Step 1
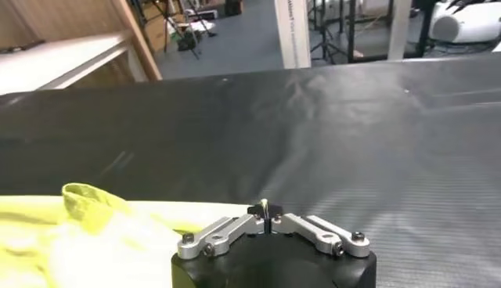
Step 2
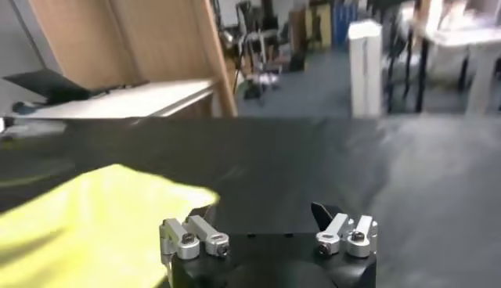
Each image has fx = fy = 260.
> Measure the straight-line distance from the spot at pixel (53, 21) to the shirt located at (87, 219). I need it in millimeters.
2138
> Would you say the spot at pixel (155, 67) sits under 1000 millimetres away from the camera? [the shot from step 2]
Nope
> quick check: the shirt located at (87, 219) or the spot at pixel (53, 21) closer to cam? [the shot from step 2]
shirt located at (87, 219)
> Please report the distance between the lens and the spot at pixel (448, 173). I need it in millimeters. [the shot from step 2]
316
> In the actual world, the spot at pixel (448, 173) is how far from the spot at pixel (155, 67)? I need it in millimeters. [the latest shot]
1747
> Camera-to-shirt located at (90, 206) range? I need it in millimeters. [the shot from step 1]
236
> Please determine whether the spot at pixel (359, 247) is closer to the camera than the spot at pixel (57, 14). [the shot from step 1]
Yep
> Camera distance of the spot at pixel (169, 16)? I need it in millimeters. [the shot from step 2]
1536
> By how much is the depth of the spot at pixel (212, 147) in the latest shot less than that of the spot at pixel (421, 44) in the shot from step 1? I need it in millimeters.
1348
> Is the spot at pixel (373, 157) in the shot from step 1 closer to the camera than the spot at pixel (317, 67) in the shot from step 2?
Yep
